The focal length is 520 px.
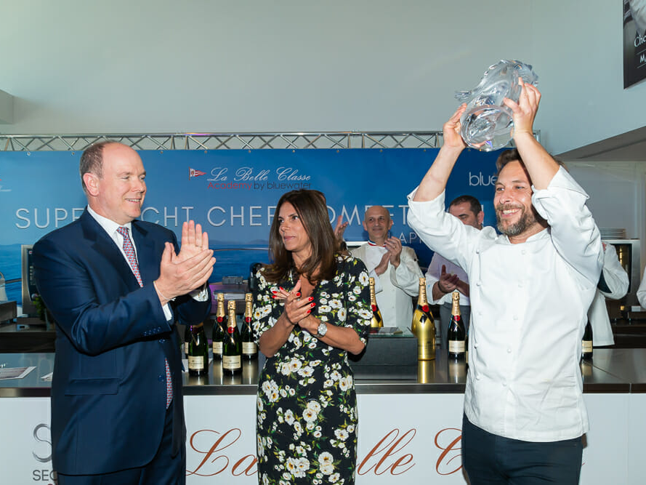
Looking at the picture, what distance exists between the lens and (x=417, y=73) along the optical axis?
567cm

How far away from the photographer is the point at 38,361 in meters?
2.45

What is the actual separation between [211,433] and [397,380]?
2.53 ft

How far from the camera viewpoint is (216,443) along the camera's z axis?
81.2 inches

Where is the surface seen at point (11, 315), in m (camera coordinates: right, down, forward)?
(-2.90, 0.68, 4.81)

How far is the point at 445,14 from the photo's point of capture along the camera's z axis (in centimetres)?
569

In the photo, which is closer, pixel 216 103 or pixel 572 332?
pixel 572 332

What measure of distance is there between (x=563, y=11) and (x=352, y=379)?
4.66 m

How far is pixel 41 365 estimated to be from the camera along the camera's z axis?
2358 millimetres

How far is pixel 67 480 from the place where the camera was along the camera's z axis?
1.40 meters

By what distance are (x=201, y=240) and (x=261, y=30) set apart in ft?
16.1

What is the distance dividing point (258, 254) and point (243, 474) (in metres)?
3.26

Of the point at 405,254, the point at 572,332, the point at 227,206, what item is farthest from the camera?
the point at 227,206

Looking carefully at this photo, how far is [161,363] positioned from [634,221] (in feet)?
18.1

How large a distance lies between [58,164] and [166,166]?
3.56 feet

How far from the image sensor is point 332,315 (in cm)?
174

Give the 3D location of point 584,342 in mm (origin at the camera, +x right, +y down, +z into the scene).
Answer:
(1169, 445, 2304)

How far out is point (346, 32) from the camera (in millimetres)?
5660

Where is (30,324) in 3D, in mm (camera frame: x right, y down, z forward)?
(-2476, 696, 4373)

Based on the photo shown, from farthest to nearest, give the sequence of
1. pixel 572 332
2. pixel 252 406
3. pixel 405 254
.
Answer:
pixel 405 254 > pixel 252 406 > pixel 572 332

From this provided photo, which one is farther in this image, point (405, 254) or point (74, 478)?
point (405, 254)

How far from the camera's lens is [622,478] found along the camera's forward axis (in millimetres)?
2021

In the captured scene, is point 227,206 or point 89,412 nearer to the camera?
point 89,412
